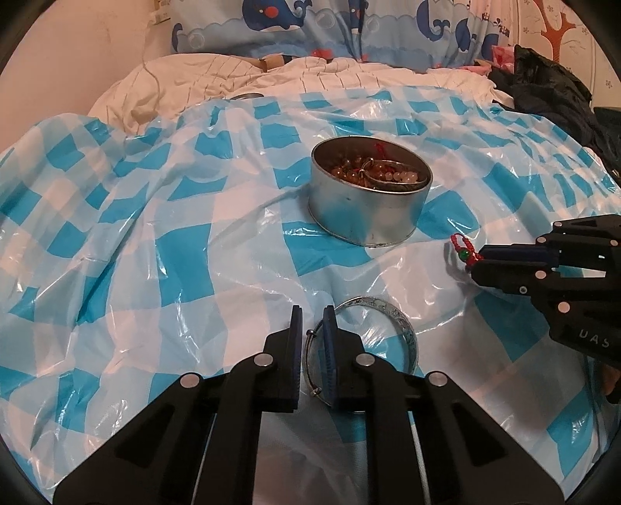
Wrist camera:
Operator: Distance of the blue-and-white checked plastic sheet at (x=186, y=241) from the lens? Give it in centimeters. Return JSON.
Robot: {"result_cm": 15.7}
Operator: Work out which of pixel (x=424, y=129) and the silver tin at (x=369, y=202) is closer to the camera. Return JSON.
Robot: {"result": "silver tin at (x=369, y=202)"}
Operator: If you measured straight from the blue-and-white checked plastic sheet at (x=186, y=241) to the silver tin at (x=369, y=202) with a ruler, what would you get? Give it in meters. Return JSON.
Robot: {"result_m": 0.130}
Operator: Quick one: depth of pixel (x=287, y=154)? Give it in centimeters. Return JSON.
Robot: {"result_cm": 27.1}
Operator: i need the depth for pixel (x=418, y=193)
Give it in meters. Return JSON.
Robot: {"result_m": 0.146}
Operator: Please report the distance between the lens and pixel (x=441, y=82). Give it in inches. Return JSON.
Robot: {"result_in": 22.2}
